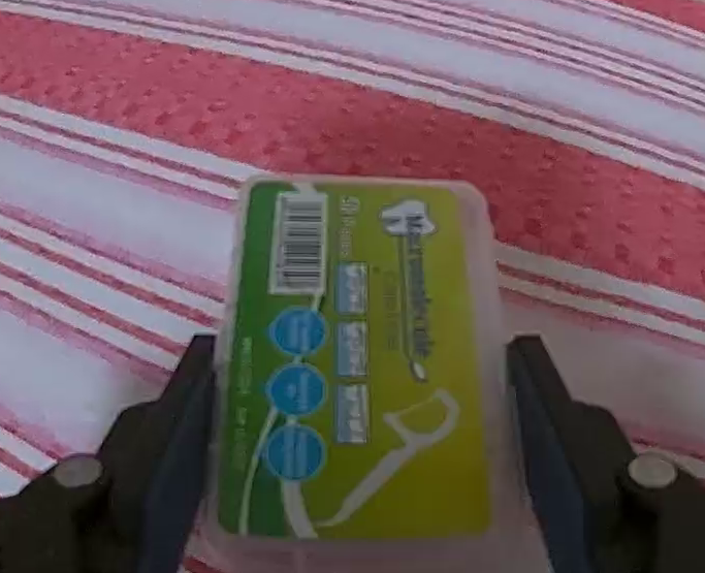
1. For this photo, is the surface at 289,70 or the green-and-yellow label near 361,362 closer to the camera? Use a full sentence.
Of the surface at 289,70 and the green-and-yellow label near 361,362, the shallower in depth is the green-and-yellow label near 361,362.
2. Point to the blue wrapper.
I'd need a view that shows the blue wrapper, and this one doesn't.
